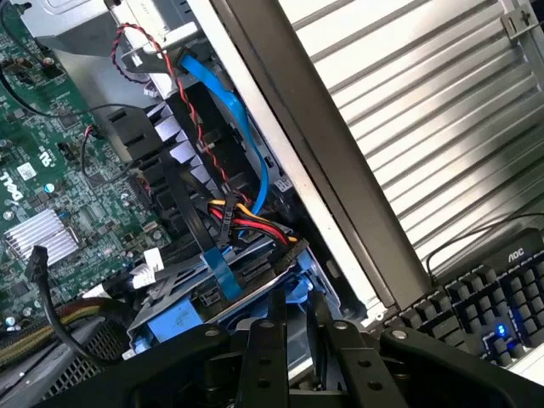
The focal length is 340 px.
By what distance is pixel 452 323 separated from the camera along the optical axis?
364 mm

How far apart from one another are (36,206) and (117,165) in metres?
0.081

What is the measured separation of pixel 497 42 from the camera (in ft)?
1.314

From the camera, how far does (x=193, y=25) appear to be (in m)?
0.182

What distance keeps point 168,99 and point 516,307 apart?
1.400 ft

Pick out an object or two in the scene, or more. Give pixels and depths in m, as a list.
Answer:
- disk [297,285]: 0.229 m
- keyboard [493,315]: 0.369 m

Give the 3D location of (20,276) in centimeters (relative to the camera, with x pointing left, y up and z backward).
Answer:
(23.0, -6.3, -30.2)

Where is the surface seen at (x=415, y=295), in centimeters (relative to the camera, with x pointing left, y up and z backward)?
(-8.7, -5.3, -20.1)

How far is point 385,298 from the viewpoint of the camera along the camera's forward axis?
0.653 feet

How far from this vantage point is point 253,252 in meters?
0.214

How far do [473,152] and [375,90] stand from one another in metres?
0.145

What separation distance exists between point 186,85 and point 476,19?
36.7 centimetres

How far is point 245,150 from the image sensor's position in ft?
0.813

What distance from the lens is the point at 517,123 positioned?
41.3 cm

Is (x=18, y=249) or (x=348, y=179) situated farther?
(x=18, y=249)

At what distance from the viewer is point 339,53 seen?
37.2 cm

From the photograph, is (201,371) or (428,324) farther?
(428,324)

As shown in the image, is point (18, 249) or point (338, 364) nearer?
point (338, 364)
